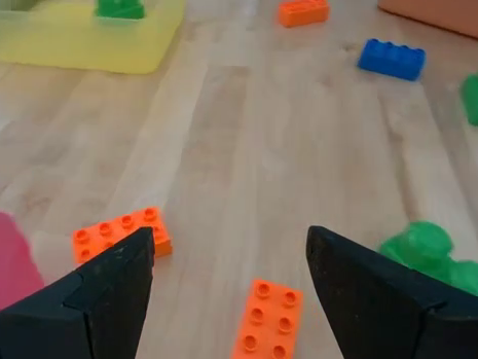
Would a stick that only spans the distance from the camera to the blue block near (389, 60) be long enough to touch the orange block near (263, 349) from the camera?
yes
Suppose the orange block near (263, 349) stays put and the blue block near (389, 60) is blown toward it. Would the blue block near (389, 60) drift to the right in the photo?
no
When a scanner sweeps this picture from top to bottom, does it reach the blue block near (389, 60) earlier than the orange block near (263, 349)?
yes
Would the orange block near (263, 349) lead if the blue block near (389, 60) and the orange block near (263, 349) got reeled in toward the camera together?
yes
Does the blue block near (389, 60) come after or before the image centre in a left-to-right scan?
after
